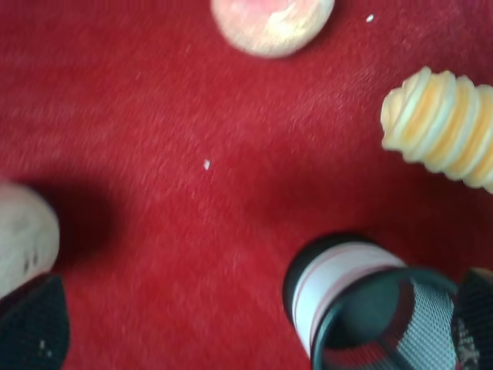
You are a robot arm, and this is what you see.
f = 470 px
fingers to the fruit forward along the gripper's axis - 159 millimetres
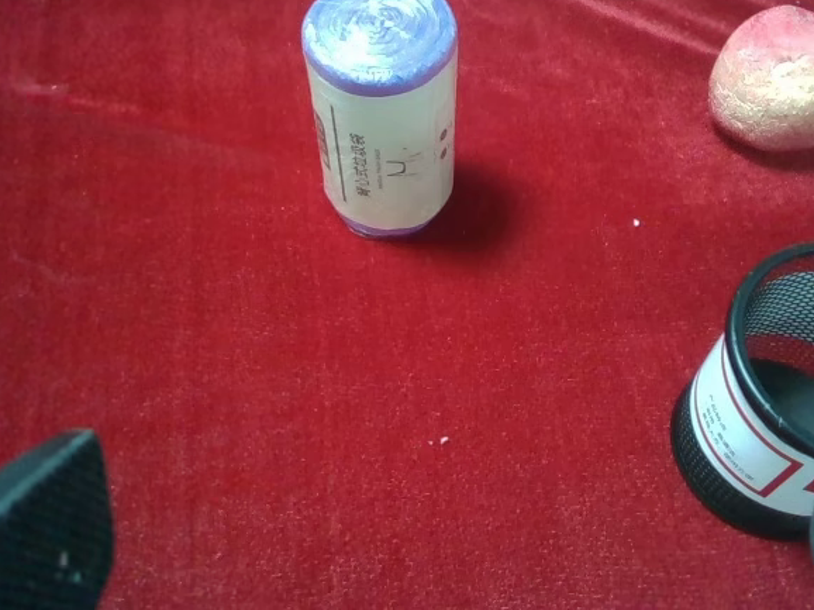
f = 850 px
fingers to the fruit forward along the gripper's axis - 331 millimetres
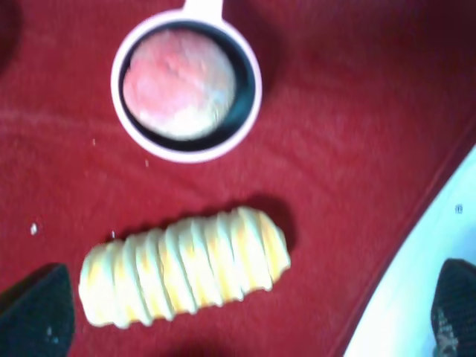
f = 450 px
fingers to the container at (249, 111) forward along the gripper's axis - 176 millimetres
